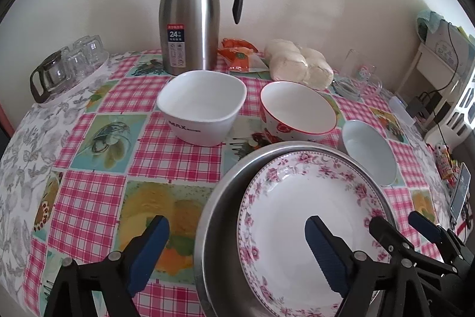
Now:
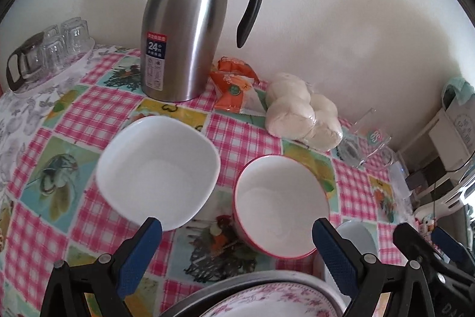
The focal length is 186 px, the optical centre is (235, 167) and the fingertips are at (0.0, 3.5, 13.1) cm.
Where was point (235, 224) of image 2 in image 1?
[267, 137]
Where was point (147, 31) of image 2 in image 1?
[166, 25]
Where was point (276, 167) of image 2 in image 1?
[288, 87]
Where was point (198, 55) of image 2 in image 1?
[208, 37]
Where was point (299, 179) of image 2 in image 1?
[308, 95]
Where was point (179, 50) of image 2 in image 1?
[192, 35]
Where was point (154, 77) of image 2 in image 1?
[178, 57]
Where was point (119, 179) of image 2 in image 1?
[176, 110]
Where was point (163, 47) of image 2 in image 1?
[182, 32]
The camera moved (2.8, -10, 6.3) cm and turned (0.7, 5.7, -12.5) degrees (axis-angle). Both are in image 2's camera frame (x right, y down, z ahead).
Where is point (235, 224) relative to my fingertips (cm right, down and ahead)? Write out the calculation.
Same point in image 1: (267, 137)
Lens distortion: small
With the camera's turn undone = (267, 137) rotated by (-0.7, -5.7, 12.5) degrees = (254, 145)
Parallax in y = 145 - 224 = -79 px
Pixels from centre = 145 - 167 = -22 px
Depth = (focal length × move down - pixels from centre × move ahead) / parallax = (186 × (-10) - (-22) × 6.3) / (-79) = (-1860 - (-138.6)) / (-79) = -1721.4 / (-79) = 21.8 cm
Right of the camera ≈ -0.1 cm
Down from the camera ≈ 7.0 cm
Offset = (right, down, depth) - fingertips = (-0.1, 7.0, 21.8) - (0.0, 3.5, 13.1) = (-0.1, 3.5, 8.7) cm
Is that point where the fingertips would close? no
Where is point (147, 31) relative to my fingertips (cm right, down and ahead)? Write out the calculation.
Same point in image 1: (166, 25)
Lens distortion: too large to triangulate
Depth ≈ 18.4 cm
Right of the camera ≈ -12.3 cm
Down from the camera ≈ -18.7 cm
Offset = (right, down, depth) - fingertips = (-12.3, -18.7, 18.4) - (0.0, 3.5, 13.1) = (-12.3, -22.2, 5.3) cm
Is that point where the fingertips would close? no
